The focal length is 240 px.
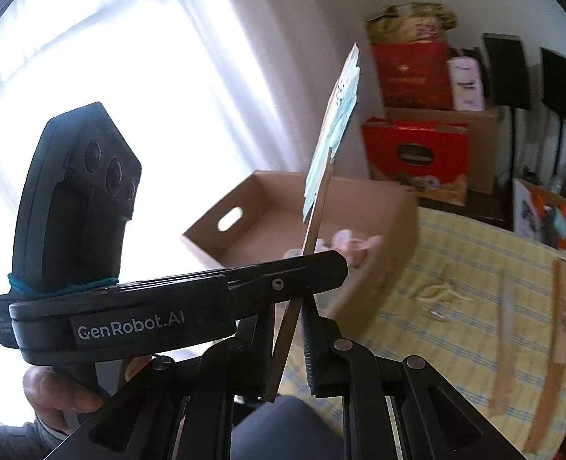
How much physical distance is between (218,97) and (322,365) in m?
0.489

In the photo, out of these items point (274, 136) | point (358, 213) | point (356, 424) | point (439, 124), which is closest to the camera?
point (356, 424)

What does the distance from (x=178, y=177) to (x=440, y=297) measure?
1.721 feet

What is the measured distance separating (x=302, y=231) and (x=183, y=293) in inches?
17.06

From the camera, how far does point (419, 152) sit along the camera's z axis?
1.833 ft

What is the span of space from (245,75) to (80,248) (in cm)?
42.1

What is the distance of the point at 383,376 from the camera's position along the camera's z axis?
0.201 ft

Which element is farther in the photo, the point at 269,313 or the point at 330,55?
the point at 330,55

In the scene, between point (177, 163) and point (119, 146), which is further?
point (177, 163)

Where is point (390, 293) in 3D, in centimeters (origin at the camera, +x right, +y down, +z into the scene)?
(15.2, 9.0, 30.5)

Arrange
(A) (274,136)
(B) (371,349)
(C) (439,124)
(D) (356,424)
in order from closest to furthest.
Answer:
1. (D) (356,424)
2. (B) (371,349)
3. (A) (274,136)
4. (C) (439,124)

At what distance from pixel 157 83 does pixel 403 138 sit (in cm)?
61.5

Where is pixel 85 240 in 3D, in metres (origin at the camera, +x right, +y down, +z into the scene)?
(-0.086, 0.004, 0.078)

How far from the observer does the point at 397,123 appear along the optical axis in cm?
57.6

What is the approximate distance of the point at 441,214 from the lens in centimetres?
36.6

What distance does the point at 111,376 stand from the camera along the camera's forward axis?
7.5 centimetres

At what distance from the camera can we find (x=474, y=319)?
0.730 feet

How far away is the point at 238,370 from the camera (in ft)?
0.224

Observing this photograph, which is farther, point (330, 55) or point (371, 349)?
point (330, 55)

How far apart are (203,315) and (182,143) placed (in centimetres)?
47.0

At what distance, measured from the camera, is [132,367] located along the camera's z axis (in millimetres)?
81

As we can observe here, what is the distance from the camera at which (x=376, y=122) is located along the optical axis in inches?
24.59

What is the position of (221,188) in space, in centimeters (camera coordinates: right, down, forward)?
(-14.3, -9.7, 53.8)
